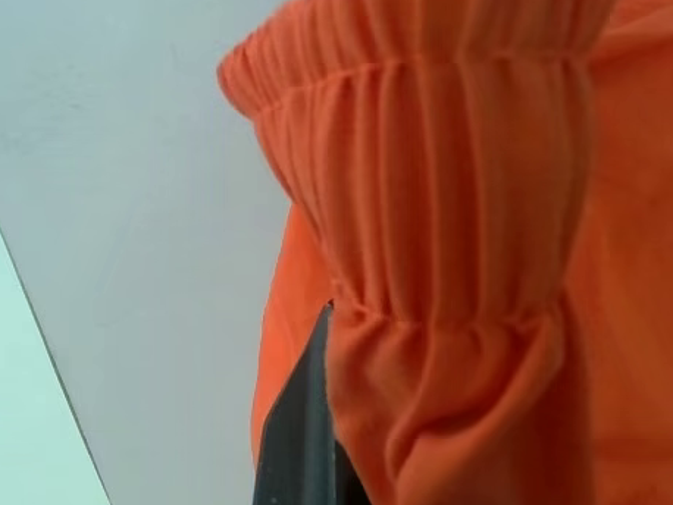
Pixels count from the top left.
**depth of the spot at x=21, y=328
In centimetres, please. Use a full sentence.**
Looking through the camera, the spot at x=21, y=328 is about 27.9 cm away.

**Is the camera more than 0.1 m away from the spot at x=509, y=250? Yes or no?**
no

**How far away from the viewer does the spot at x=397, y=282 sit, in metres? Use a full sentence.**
In this image, the depth of the spot at x=397, y=282 is roughly 0.069 m.

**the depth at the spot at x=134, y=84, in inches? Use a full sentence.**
The spot at x=134, y=84 sits 11.0 in from the camera.

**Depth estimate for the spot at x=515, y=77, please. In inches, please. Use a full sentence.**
The range from the camera to the spot at x=515, y=77 is 2.7 in.

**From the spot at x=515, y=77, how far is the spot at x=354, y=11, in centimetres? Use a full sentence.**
Between the spot at x=515, y=77 and the spot at x=354, y=11, the distance is 2.1 cm.

